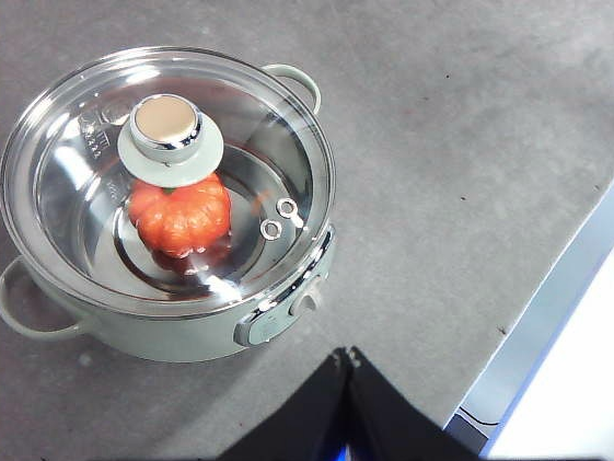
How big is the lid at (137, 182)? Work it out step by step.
Real span ≈ 24.2 cm
Endpoints: (0, 182), (333, 182)
Span in pixels = 333 − 0 = 333 px
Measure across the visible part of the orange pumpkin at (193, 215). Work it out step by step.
Real span ≈ 7.8 cm
Endpoints: (131, 222), (229, 212)
Span in pixels = √((229 − 131)² + (222 − 212)²) = 99 px
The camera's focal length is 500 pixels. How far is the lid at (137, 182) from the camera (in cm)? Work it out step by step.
Distance from the camera = focal length × real span / span in pixels = 500 × 24.2 / 333 = 36.3 cm
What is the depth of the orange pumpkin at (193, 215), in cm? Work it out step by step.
Distance from the camera = focal length × real span / span in pixels = 500 × 7.8 / 99 = 39.4 cm
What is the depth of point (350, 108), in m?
0.61
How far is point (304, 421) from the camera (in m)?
0.09
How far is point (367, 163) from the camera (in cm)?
58.2
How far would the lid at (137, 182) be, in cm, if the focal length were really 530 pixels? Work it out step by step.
Distance from the camera = focal length × real span / span in pixels = 530 × 24.2 / 333 = 38.5 cm
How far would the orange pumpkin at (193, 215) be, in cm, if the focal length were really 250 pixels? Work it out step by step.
Distance from the camera = focal length × real span / span in pixels = 250 × 7.8 / 99 = 19.7 cm
